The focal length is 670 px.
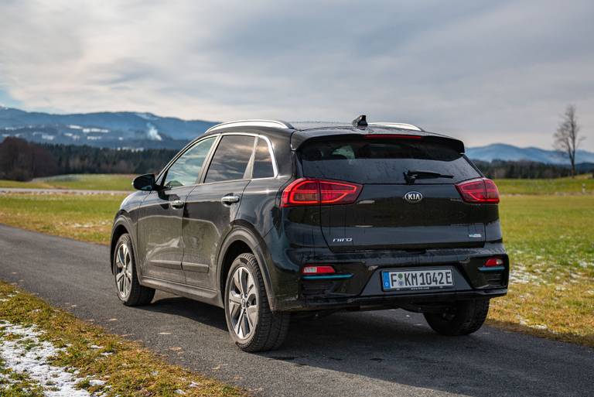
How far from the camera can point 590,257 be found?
613 inches

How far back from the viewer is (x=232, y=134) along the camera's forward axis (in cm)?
649

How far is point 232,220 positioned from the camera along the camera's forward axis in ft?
18.9

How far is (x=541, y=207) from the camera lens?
164 ft

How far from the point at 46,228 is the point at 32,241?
536 cm

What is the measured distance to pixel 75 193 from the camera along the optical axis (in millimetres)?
76312

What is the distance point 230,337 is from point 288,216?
1.72m

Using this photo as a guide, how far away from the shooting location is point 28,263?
12.0 m

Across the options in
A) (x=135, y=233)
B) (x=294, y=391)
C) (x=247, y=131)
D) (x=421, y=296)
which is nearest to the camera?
(x=294, y=391)

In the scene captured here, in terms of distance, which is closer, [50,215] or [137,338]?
[137,338]

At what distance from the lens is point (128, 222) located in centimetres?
801

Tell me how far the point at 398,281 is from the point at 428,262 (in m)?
0.29

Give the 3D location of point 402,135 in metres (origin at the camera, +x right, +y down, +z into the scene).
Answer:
(0.88, -0.52, 5.58)

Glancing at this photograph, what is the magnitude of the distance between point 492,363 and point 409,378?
35.6 inches

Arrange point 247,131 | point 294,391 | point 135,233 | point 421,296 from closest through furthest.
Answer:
point 294,391 < point 421,296 < point 247,131 < point 135,233

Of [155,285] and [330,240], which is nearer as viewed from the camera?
[330,240]

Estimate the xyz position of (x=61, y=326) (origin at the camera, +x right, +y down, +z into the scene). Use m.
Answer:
(-2.26, 1.23, 6.44)

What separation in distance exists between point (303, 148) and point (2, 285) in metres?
5.83

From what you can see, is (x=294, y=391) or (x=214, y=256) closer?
(x=294, y=391)

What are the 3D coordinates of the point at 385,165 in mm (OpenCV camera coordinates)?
(712, -267, 5398)

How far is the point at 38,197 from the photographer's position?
190 ft

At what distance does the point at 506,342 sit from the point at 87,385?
372 cm

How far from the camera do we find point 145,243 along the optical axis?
7578mm
